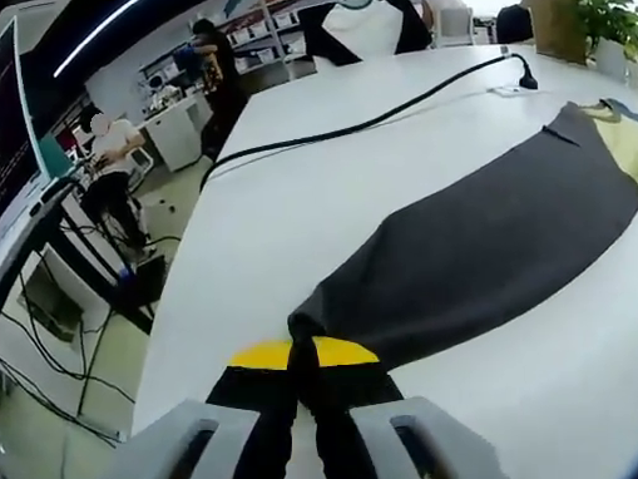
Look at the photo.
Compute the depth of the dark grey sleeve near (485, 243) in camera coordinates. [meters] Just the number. 0.131
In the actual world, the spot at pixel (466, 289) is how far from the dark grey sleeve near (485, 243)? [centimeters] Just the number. 3.4
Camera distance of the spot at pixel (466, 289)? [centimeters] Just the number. 11.8
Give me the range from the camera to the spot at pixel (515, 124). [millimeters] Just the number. 213
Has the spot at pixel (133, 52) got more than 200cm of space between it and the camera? Yep
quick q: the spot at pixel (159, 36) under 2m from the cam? Nope
